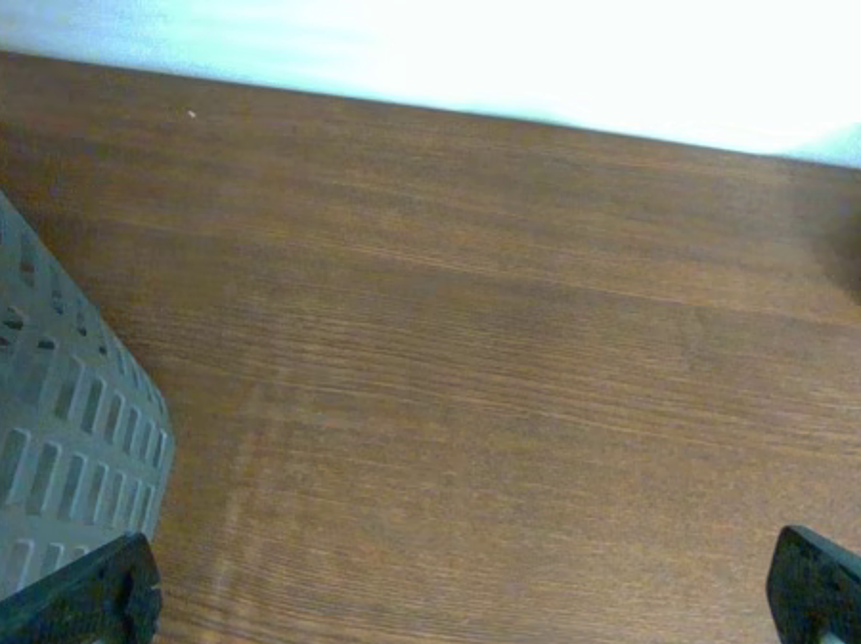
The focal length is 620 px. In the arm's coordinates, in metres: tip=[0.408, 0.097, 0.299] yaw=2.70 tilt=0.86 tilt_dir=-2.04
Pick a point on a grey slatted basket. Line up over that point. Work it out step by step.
Grey slatted basket: pixel (14, 432)
Going straight down, the gripper lands at: (448, 598)
Gap right in the image ≈ -0.158 m
Gap up in the image ≈ 0.050 m
Image right, in the arm's axes = (cos(yaw), sin(yaw)) = (cos(2.70), sin(2.70)) = (-0.904, 0.427)
Image up, in the arm's axes = (-sin(yaw), cos(yaw)) = (-0.427, -0.904)
Move = gap right · image right + gap up · image up = -0.158 · (-0.904, 0.427) + 0.050 · (-0.427, -0.904) = (0.121, -0.113) m
Goal = tip + move = (0.408, 0.097) + (0.121, -0.113) = (0.529, -0.016) m
Distance to move = √(0.121² + (-0.113)²) = 0.166 m
Lined up before the move (within 0.02 m)? 0.166 ≥ 0.02, so no
